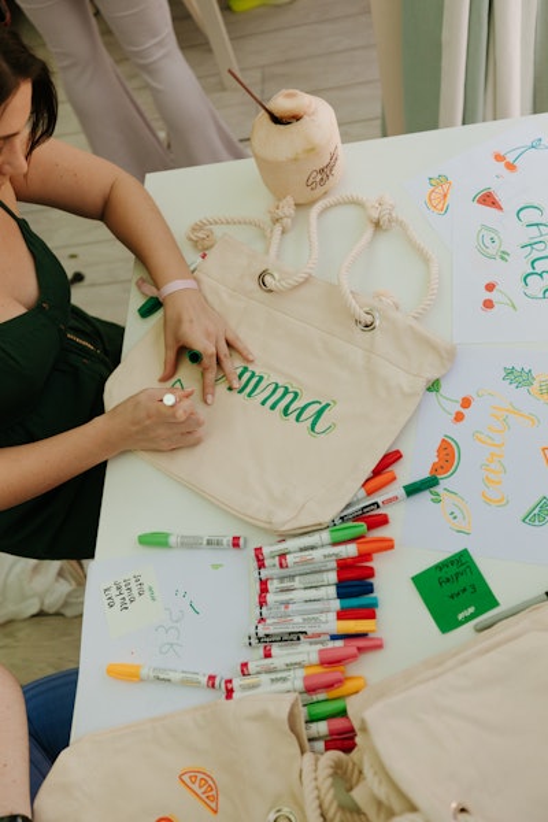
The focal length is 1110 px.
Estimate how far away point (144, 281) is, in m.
1.415
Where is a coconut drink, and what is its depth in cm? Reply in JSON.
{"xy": [297, 147], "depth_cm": 131.0}
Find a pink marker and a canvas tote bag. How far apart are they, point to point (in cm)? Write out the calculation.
Pink marker: pixel (322, 644), depth ≈ 110.5 cm
Canvas tote bag: pixel (296, 376), depth ≈ 125.0 cm
Offset in the image plane ≈ 27.3 cm
Depth offset = 125.0 − 110.5 = 14.5 cm
Straight-line distance = √(offset in the image plane² + depth offset²) = √(27.3² + 14.5²) = 30.9 cm
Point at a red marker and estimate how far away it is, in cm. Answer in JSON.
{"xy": [299, 661], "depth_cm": 109.6}
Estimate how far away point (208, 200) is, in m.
1.462
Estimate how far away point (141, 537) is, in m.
1.198
